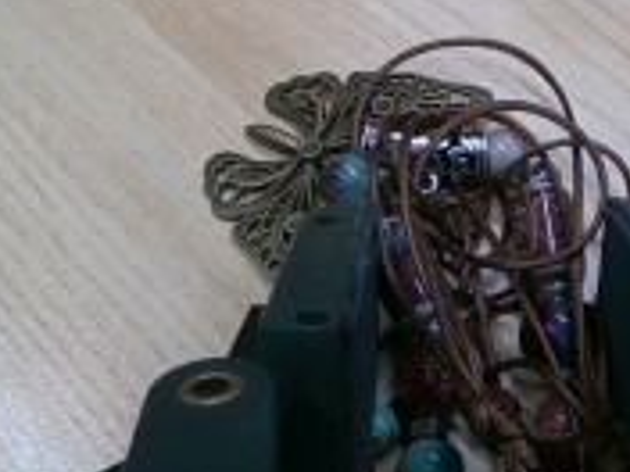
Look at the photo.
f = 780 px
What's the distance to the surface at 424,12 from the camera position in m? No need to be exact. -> About 0.15 m
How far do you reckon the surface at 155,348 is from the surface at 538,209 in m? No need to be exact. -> About 0.06 m
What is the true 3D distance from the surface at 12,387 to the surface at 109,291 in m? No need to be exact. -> About 0.02 m
